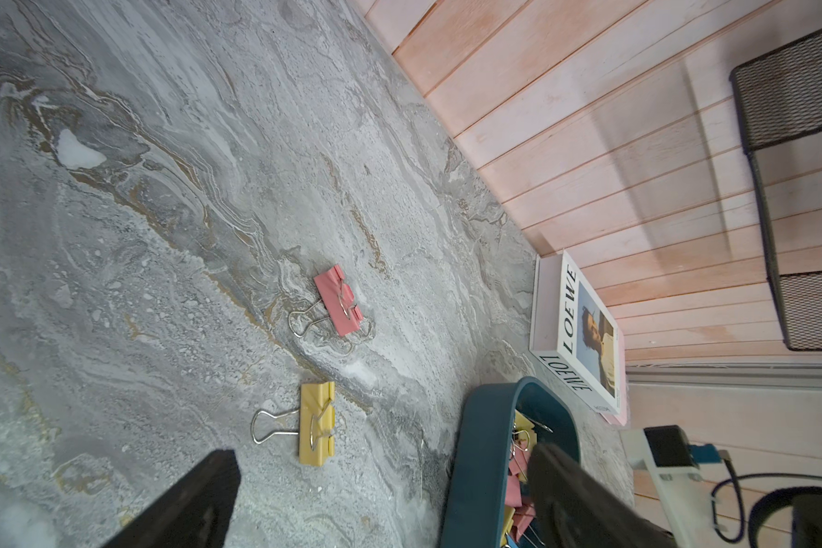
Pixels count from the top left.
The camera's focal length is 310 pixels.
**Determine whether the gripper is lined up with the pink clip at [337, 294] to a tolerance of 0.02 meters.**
no

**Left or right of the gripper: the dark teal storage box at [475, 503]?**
right

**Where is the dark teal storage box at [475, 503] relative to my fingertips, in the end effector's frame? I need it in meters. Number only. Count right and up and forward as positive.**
0.081, -0.194, 0.097

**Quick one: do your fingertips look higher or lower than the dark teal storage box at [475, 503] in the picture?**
higher

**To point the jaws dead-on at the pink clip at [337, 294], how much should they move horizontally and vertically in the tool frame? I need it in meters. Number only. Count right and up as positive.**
-0.036, -0.029

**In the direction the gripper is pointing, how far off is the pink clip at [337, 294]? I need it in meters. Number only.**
0.150

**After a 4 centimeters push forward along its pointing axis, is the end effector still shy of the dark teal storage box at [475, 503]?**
yes

